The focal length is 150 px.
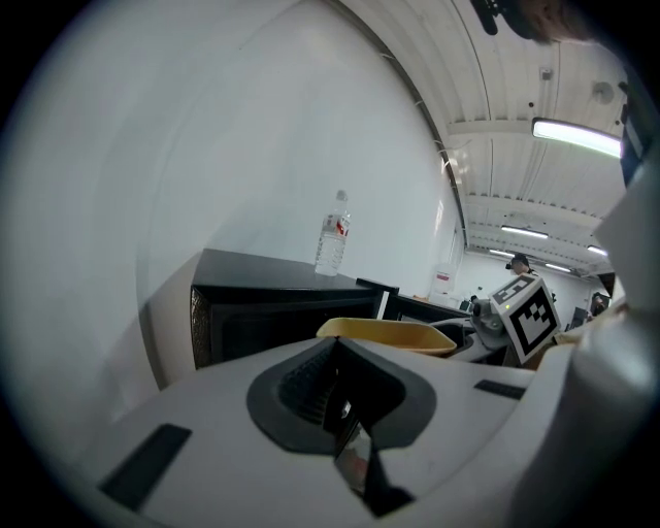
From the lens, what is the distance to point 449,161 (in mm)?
1605

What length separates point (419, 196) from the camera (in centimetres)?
124.9

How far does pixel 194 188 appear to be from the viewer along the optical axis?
1.055 feet

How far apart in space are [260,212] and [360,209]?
50.1 cm

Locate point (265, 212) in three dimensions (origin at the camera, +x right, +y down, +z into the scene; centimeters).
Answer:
(-22.0, -16.4, 48.0)

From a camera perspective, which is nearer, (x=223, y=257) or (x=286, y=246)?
(x=223, y=257)

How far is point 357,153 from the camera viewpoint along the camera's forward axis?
2.220 ft

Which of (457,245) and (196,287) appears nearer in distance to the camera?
(196,287)

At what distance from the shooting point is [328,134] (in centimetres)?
55.4

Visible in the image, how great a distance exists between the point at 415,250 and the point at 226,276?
5.031 ft

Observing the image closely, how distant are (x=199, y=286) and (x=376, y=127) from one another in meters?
1.095

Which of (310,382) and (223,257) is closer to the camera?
(310,382)

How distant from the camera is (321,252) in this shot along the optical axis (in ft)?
1.286

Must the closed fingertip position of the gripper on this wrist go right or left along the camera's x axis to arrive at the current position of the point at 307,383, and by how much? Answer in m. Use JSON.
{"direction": "left", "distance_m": 0.020}

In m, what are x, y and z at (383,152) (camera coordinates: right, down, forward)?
(0.310, -0.670, 0.803)

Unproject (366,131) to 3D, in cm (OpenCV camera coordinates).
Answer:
(18.7, -71.1, 68.6)

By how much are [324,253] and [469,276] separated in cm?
556.9

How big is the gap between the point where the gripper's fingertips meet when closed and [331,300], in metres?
0.155

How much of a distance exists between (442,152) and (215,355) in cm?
260.1

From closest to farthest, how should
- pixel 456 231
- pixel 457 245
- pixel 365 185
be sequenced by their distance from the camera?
pixel 365 185 → pixel 456 231 → pixel 457 245

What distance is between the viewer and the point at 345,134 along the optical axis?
60.9 centimetres

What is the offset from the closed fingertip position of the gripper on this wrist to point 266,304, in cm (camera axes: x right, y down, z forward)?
(-9.1, 0.0, 7.5)

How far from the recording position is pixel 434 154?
4.647 feet

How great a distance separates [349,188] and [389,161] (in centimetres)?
44.6

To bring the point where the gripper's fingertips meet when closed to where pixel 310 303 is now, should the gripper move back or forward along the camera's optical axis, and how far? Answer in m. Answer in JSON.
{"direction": "forward", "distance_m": 0.124}

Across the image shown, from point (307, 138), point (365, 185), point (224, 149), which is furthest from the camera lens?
point (365, 185)

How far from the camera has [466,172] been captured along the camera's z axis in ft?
6.045
